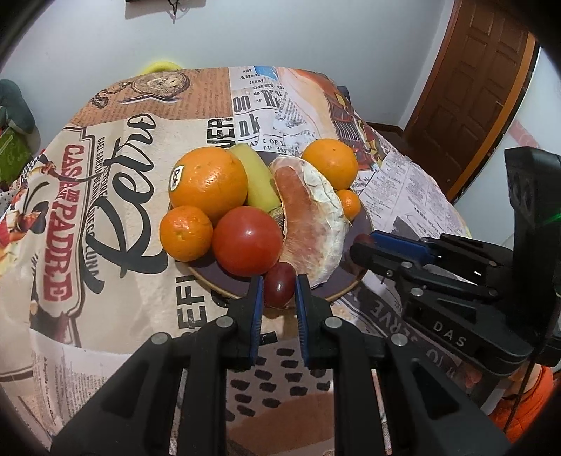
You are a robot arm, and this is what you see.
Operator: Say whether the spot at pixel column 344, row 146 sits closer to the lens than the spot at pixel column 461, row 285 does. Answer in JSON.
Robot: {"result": false}
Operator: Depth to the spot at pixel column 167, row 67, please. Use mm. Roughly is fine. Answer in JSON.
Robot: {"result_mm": 767}
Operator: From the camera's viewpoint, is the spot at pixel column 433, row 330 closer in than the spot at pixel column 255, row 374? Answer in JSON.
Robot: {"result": true}
